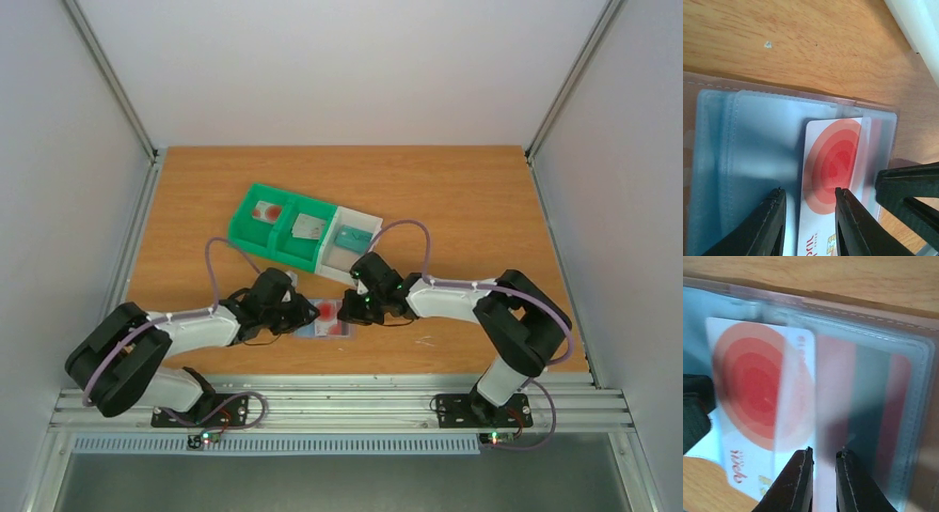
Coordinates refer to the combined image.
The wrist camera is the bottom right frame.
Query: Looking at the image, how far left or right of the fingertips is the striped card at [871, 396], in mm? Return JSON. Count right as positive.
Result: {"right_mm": 15}
